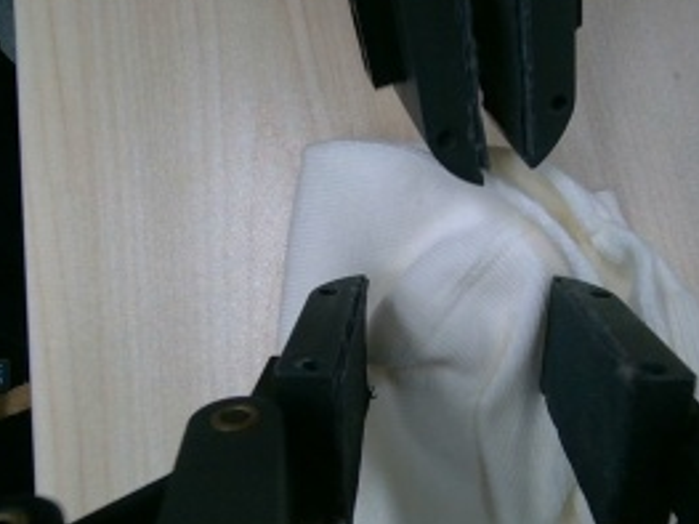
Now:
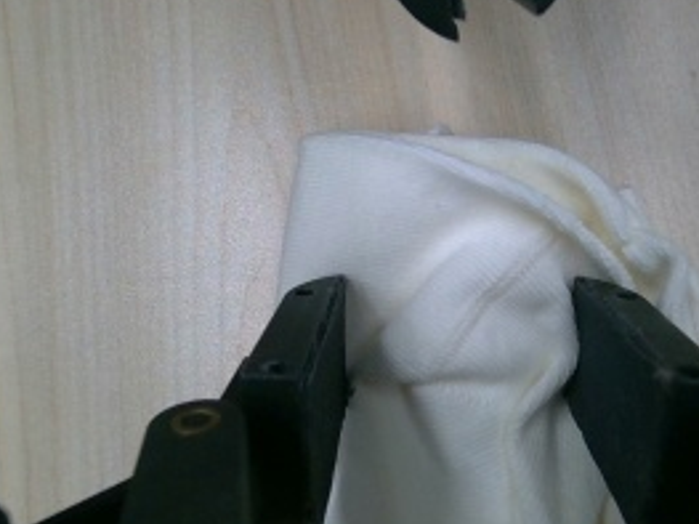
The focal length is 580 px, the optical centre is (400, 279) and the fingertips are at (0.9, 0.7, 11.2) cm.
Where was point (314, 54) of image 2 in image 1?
[330, 70]
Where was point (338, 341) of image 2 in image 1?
[362, 339]
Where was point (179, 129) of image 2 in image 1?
[209, 140]
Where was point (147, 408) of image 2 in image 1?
[184, 390]
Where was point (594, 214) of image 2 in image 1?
[564, 207]
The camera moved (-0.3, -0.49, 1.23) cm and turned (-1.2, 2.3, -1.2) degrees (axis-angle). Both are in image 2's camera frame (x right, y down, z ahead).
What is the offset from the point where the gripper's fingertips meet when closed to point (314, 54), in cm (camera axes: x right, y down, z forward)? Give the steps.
In image 1: (330, 70)
Lens distortion: small
Without the rotation = (330, 70) rotated by (1.2, -2.3, 1.2) degrees = (310, 53)
Disparity in x = 310 - 314 = -4 px, too small to triangulate
Estimated depth ≈ 13.7 cm
Right of the camera = (x - centre x) * depth / focal length = (314 - 400) * 13.7 / 580 = -2.0 cm
Down from the camera = (y - centre y) * depth / focal length = (54 - 279) * 13.7 / 580 = -5.3 cm
From the fingertips = (right, down, depth) - fingertips = (-2.0, -5.3, 13.7) - (0.9, 0.7, 11.2) = (-2.9, -6.0, 2.5) cm
Between the fingers? no
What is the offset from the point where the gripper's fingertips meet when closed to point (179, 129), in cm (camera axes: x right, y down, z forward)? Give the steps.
In image 1: (209, 140)
Lens distortion: small
Without the rotation = (209, 140) rotated by (1.2, -2.3, 1.2) degrees = (185, 121)
Disparity in y = 121 - 129 = -8 px, too small to triangulate
Estimated depth ≈ 13.6 cm
Right of the camera = (x - centre x) * depth / focal length = (179 - 400) * 13.6 / 580 = -5.2 cm
Down from the camera = (y - centre y) * depth / focal length = (129 - 279) * 13.6 / 580 = -3.5 cm
From the fingertips = (right, down, depth) - fingertips = (-5.2, -3.5, 13.6) - (0.9, 0.7, 11.2) = (-6.1, -4.2, 2.4) cm
Between the fingers? no
